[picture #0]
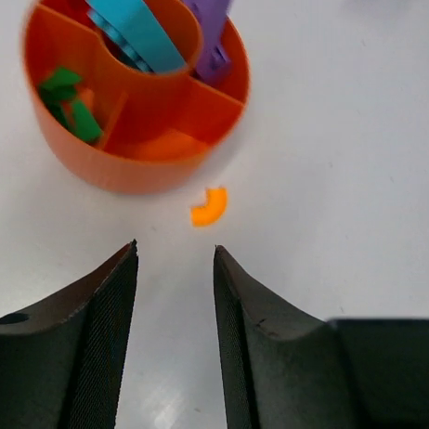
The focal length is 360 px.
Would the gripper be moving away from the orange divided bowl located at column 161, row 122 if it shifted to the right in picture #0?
yes

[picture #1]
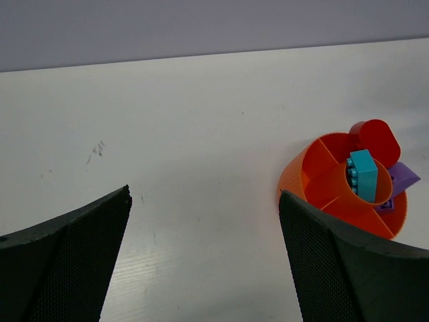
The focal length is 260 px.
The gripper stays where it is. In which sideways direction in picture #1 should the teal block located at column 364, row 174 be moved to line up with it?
left

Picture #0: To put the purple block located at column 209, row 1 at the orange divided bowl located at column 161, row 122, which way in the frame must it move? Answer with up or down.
down

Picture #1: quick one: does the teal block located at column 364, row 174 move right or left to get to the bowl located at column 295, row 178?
left

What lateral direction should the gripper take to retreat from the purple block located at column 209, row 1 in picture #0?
left

